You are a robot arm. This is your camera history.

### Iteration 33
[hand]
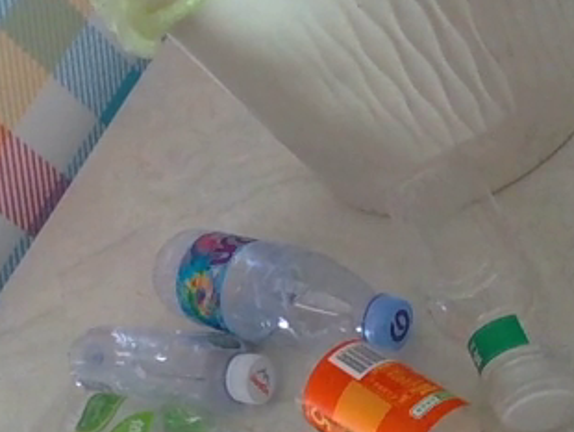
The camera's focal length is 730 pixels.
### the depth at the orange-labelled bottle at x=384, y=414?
37.9 centimetres.

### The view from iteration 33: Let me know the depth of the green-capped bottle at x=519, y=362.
37.4 centimetres.


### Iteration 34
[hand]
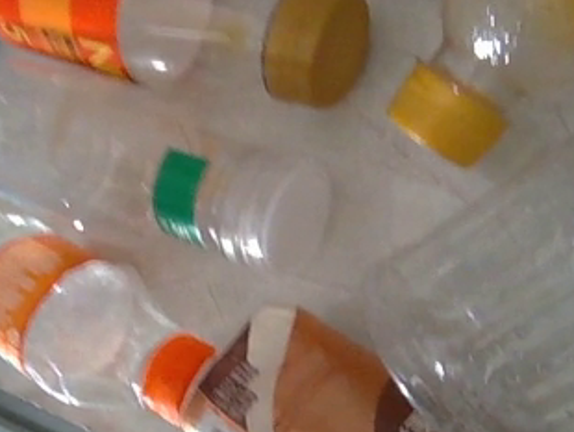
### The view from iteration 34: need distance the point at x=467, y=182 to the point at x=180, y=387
11.4 centimetres.


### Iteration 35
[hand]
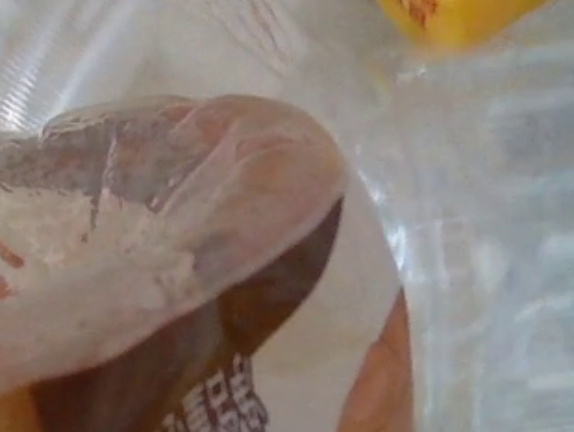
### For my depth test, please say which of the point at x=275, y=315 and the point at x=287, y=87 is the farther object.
The point at x=287, y=87.

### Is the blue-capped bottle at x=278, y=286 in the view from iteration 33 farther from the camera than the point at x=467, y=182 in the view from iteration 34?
Yes.


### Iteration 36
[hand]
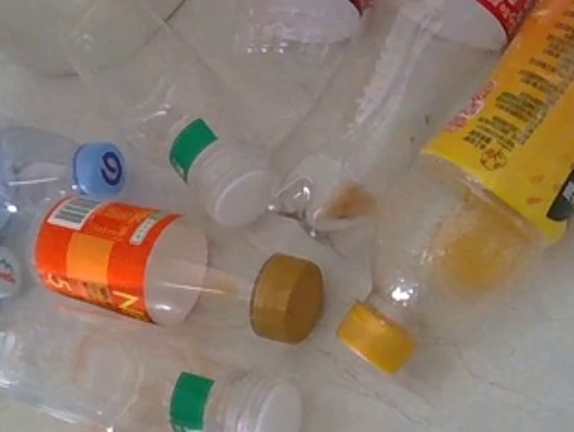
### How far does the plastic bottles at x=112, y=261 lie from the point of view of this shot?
35.3 centimetres.

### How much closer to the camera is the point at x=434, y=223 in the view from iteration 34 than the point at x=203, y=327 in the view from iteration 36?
13.3 centimetres.

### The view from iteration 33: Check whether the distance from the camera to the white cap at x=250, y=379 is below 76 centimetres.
Yes.

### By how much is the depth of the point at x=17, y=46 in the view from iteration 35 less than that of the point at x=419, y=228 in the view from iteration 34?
15.5 centimetres.

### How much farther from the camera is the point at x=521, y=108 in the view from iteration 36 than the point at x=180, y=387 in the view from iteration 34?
4.7 centimetres.

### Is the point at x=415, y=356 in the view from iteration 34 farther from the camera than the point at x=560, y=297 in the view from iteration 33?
No.

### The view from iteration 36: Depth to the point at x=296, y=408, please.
33.2 centimetres.

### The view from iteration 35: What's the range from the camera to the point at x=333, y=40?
15.0 centimetres.

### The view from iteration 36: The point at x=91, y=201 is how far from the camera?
38.6 centimetres.

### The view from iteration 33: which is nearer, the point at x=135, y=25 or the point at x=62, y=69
The point at x=135, y=25.

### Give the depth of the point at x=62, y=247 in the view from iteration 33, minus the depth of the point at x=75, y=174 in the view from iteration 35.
69.2 centimetres.

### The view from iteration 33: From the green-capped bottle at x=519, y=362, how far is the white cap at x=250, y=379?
16.9 centimetres.

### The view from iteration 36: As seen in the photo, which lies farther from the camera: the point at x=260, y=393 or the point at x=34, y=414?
The point at x=34, y=414.

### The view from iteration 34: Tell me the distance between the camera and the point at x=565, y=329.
22.2 centimetres.

